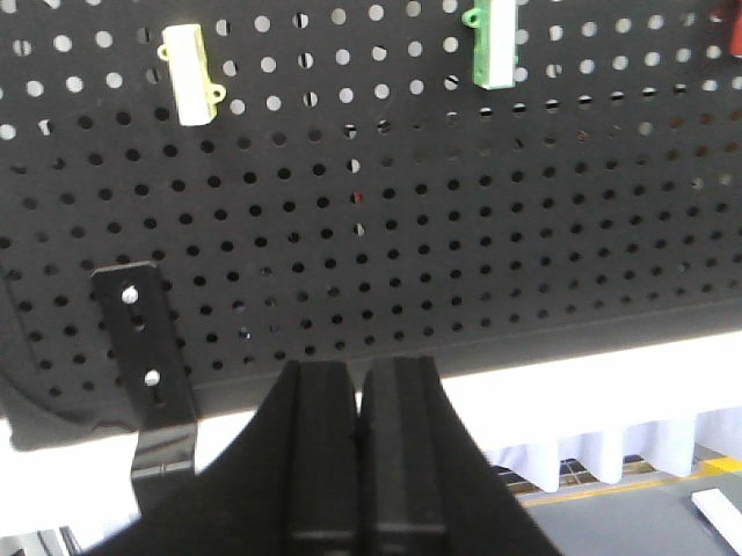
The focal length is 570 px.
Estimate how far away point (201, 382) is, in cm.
29.5
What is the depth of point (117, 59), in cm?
23.4
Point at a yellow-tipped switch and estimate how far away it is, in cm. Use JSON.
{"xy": [191, 75], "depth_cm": 22.9}
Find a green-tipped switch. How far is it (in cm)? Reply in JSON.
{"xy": [495, 43], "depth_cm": 24.1}
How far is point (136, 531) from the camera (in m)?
0.062
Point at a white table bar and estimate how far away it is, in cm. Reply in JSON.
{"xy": [604, 383], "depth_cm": 31.3}
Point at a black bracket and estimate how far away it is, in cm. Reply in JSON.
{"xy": [150, 349], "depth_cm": 27.8}
